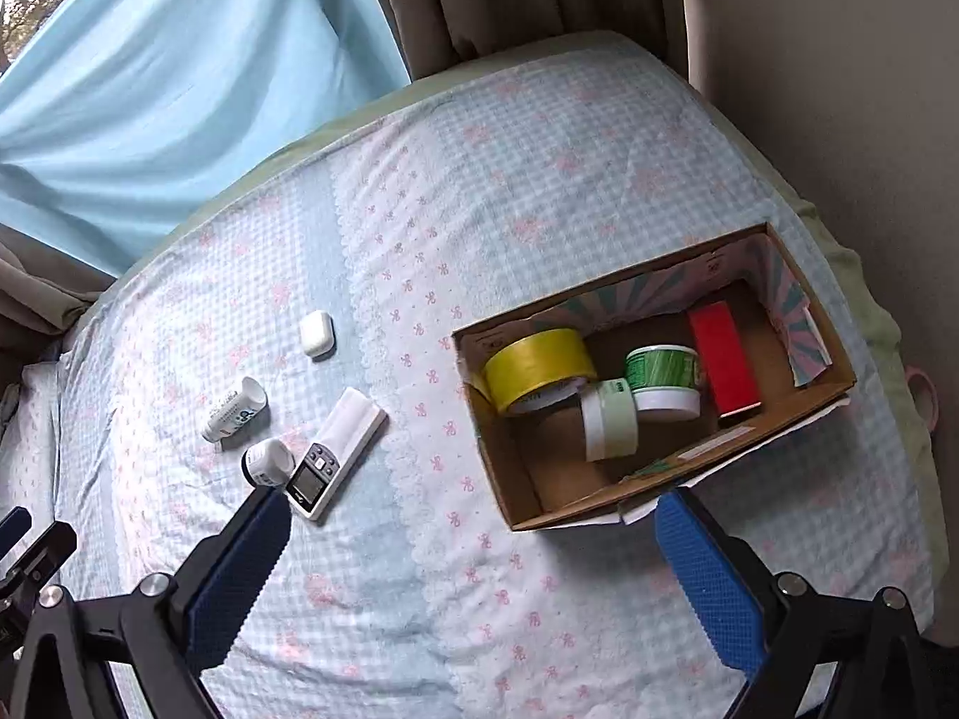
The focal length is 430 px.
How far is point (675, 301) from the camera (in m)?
0.387
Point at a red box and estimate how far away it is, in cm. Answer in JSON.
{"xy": [723, 366], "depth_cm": 34.5}
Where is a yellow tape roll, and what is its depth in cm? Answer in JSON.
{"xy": [537, 368], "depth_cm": 34.4}
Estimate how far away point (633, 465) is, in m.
0.380
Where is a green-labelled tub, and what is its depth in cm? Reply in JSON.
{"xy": [663, 376], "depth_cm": 33.7}
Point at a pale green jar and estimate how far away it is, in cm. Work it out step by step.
Position in the image: (611, 428)
Edges: (606, 381), (614, 459)
Apparent size = sqrt((614 - 606)^2 + (459 - 381)^2) = 78 px
Actual size: about 6.7 cm
Depth = focal length * actual size / apparent size = 430 * 6.7 / 78 = 36.9 cm
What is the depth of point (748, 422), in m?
0.324
